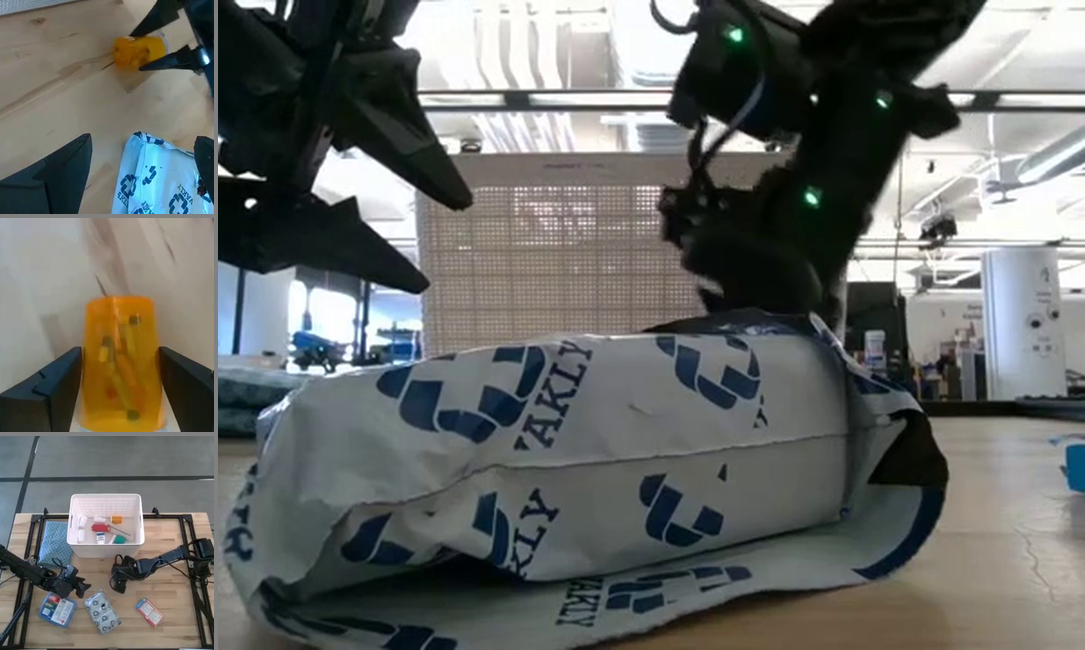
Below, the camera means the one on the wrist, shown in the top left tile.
From one end to the other, the bottle near (136,50) is roughly 7.0 centimetres.
The true width of the bottle near (136,50) is 3.6 centimetres.
The photo places the bottle near (136,50) at a depth of 24.3 centimetres.
